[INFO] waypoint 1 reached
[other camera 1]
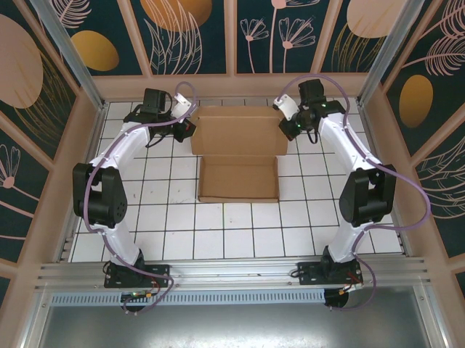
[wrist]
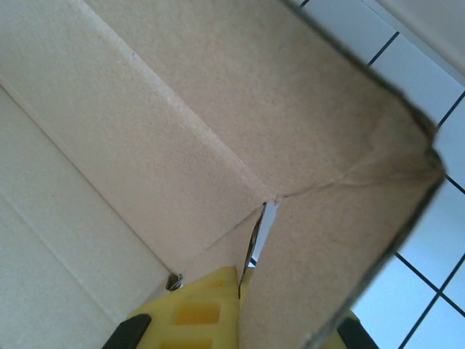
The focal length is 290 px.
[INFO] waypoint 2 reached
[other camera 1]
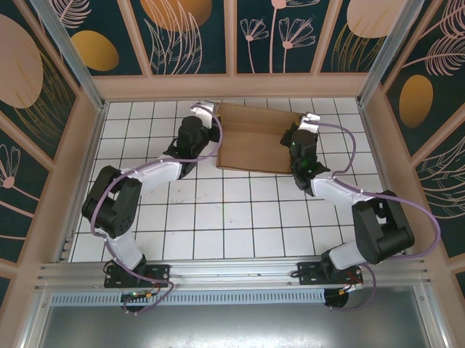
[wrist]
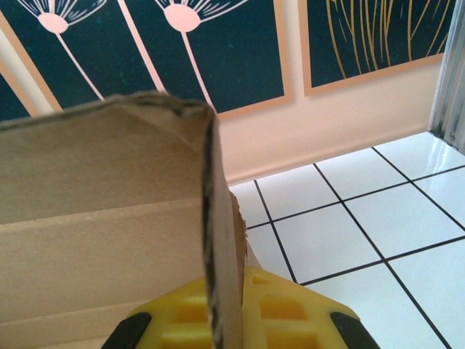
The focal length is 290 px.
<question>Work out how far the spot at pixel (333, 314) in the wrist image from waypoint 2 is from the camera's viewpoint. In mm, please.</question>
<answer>About 62 mm.</answer>
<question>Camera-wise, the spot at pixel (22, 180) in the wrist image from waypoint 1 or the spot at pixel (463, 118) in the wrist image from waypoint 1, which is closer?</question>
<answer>The spot at pixel (22, 180) in the wrist image from waypoint 1.</answer>
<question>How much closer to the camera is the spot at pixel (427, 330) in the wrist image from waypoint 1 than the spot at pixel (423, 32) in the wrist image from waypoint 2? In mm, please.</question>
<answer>136 mm.</answer>
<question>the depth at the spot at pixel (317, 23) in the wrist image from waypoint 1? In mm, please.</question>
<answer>About 316 mm.</answer>
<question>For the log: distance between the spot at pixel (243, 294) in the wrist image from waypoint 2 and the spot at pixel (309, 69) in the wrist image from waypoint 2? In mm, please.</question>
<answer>About 403 mm.</answer>
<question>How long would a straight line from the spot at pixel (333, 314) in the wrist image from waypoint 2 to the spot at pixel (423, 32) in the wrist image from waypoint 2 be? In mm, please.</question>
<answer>About 491 mm.</answer>
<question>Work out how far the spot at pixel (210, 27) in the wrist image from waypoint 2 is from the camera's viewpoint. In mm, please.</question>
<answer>About 362 mm.</answer>
